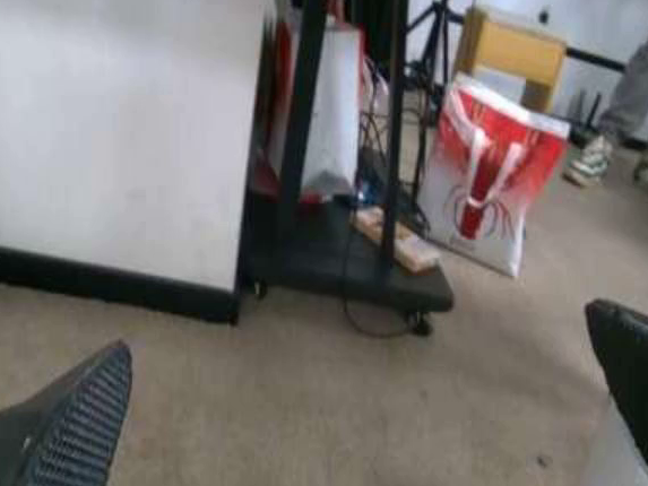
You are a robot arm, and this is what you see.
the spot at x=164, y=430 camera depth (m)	0.733
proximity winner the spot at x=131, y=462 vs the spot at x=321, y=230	spot at x=131, y=462
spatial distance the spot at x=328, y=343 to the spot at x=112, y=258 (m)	0.386
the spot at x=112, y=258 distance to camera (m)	0.896
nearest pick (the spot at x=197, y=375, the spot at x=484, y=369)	spot at x=197, y=375
